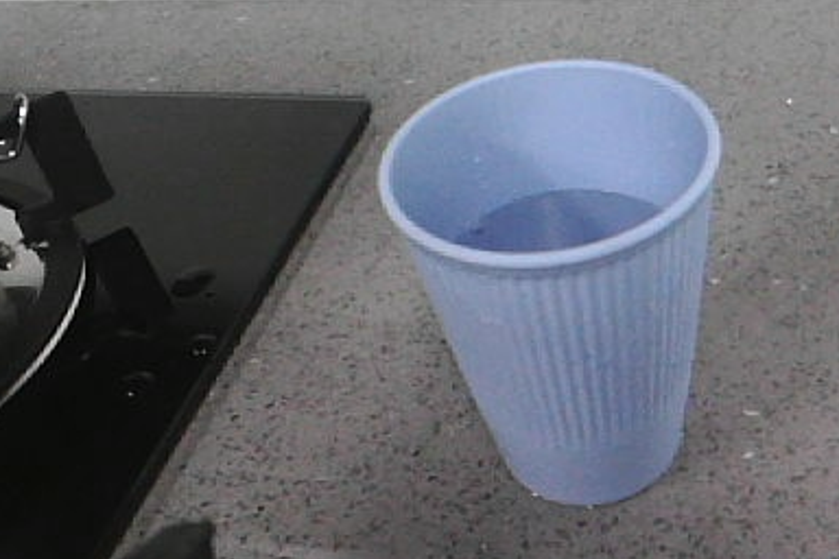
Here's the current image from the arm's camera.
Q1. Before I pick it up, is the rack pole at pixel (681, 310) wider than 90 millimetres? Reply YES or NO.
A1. Not in this picture

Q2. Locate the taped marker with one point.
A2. Not visible

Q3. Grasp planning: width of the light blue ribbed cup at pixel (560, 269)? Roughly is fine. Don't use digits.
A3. Seventy-one millimetres

